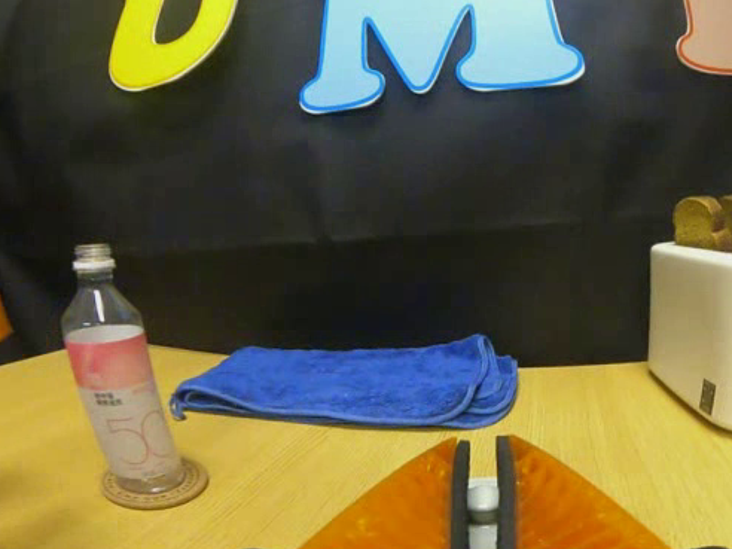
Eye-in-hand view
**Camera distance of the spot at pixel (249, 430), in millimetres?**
432 mm

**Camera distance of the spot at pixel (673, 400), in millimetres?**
373 mm

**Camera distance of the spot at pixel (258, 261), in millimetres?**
630 mm

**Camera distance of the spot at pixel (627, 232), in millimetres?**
482 mm

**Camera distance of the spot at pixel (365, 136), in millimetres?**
556 mm

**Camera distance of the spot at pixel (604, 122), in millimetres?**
470 mm

